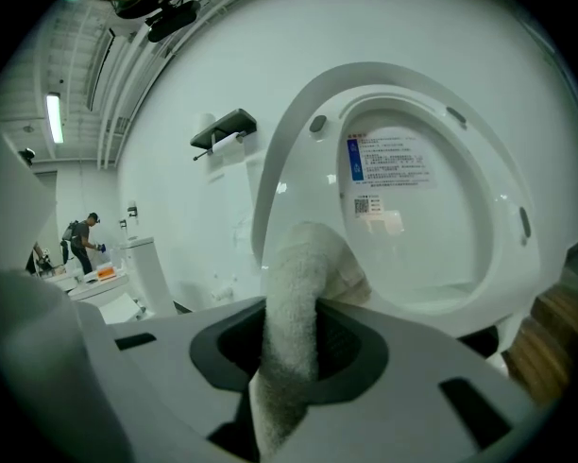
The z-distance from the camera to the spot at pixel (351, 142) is 0.21 meters.
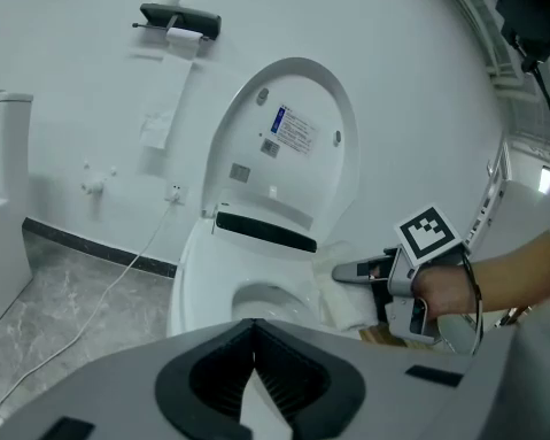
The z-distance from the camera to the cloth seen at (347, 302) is 0.24 meters.
